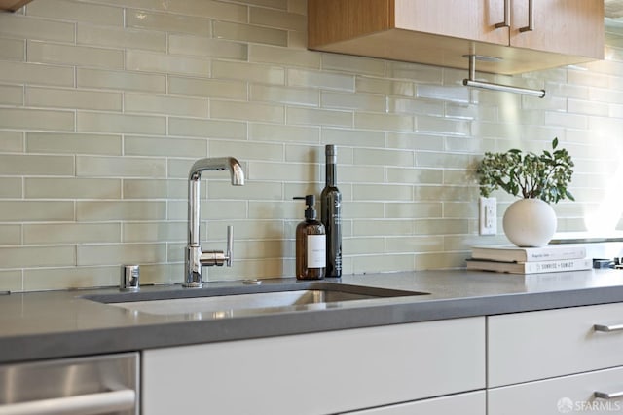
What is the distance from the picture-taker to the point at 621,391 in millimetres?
2062

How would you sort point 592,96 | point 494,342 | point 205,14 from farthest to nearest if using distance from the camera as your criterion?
point 592,96
point 205,14
point 494,342

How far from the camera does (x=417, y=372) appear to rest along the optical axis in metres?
1.71

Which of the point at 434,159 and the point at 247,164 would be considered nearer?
the point at 247,164

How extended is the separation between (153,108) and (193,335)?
0.86 metres

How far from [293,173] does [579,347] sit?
886mm

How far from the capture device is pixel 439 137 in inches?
106

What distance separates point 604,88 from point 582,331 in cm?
151

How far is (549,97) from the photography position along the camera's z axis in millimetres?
3031

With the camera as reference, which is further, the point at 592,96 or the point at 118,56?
the point at 592,96

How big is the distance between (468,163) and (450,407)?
119 cm

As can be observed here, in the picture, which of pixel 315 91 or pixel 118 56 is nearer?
pixel 118 56

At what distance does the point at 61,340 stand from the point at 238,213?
1.03m

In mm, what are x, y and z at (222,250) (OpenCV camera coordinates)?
(-230, 112, 2182)

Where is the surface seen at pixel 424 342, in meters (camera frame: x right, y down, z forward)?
(0.23, 0.27, 1.72)

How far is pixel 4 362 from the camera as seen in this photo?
123 cm

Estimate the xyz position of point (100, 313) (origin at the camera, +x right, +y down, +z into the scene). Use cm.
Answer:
(-38, 19, 151)

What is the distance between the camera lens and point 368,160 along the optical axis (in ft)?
8.29

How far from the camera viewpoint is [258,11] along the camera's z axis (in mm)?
2295

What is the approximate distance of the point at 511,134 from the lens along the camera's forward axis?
2912mm

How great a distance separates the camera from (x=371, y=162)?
2.53 meters

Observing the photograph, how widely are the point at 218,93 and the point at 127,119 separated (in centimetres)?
27

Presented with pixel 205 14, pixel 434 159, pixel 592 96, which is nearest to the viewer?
pixel 205 14
